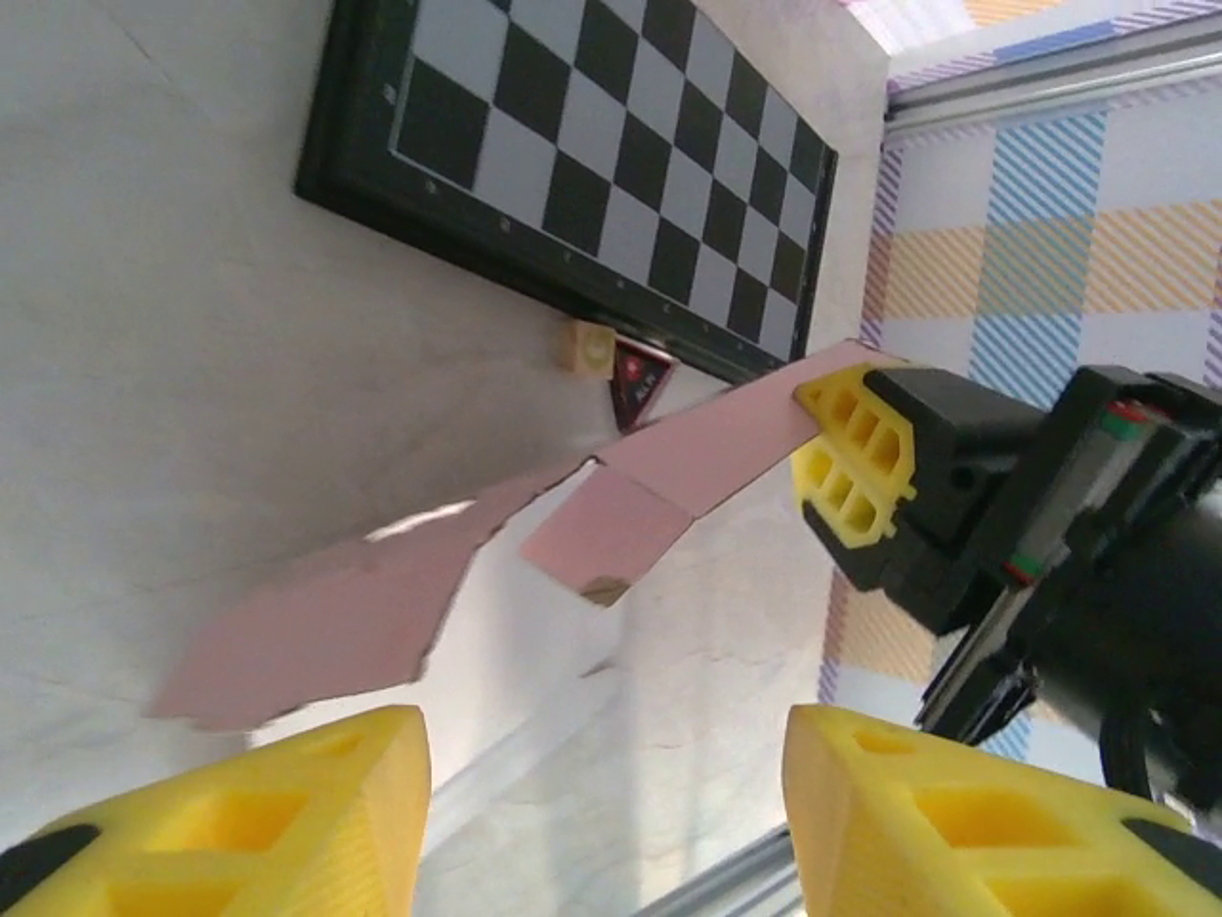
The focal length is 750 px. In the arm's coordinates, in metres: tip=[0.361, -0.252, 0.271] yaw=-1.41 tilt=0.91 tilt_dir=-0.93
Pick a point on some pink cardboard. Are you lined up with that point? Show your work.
Pink cardboard: pixel (613, 530)
Spot straight below the gripper: (60, 530)
Offset right in the picture ≈ 0.049 m
Offset up in the picture ≈ 0.015 m
Picture right, in the arm's axes = (cos(yaw), sin(yaw)) = (cos(-1.41), sin(-1.41)) = (0.160, -0.987)
Picture up, in the arm's axes = (-sin(yaw), cos(yaw)) = (0.987, 0.160)
Move = offset right · picture right + offset up · picture up = 0.049 · (0.160, -0.987) + 0.015 · (0.987, 0.160) = (0.023, -0.046) m
New position = tip + move = (0.361, -0.252) + (0.023, -0.046) = (0.384, -0.298) m
Length of the move = √(0.023² + (-0.046)²) = 0.051 m
Lined up (within 0.02 m)? 0.051 ≥ 0.02, so no
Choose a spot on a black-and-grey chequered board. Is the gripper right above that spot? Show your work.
Black-and-grey chequered board: pixel (608, 123)
Spot straight below the gripper: (60, 530)
Offset right in the picture ≈ 0.224 m
Offset up in the picture ≈ 0.180 m
Picture right, in the arm's axes = (cos(yaw), sin(yaw)) = (cos(-1.41), sin(-1.41)) = (0.160, -0.987)
Picture up, in the arm's axes = (-sin(yaw), cos(yaw)) = (0.987, 0.160)
Move = offset right · picture right + offset up · picture up = 0.224 · (0.160, -0.987) + 0.180 · (0.987, 0.160) = (0.213, -0.192) m
New position = tip + move = (0.361, -0.252) + (0.213, -0.192) = (0.574, -0.444) m
Length of the move = √(0.213² + (-0.192)²) = 0.287 m
Lined up (within 0.02 m)? 0.287 ≥ 0.02, so no
